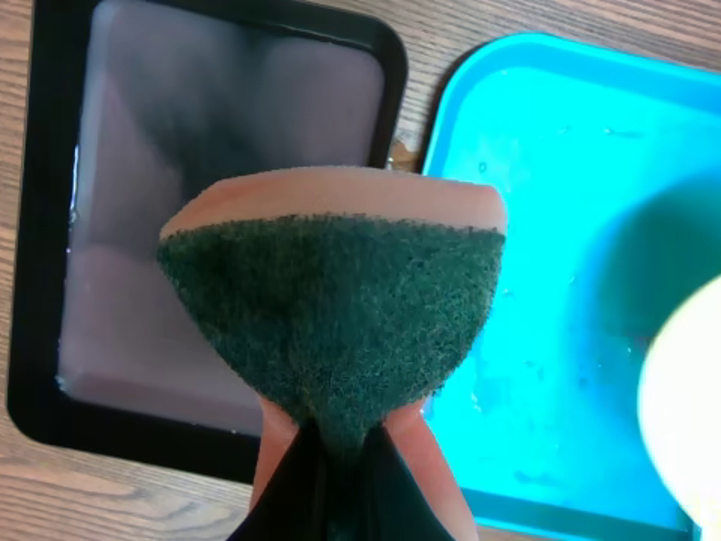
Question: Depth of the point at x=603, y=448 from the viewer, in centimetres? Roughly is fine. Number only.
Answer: 34

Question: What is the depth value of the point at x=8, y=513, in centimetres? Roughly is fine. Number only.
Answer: 34

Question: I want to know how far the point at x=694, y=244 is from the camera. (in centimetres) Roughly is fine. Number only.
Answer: 31

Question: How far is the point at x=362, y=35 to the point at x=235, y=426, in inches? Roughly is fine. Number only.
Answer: 10

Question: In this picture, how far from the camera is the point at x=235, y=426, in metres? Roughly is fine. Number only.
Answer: 0.33

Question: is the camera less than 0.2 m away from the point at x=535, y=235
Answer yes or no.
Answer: No

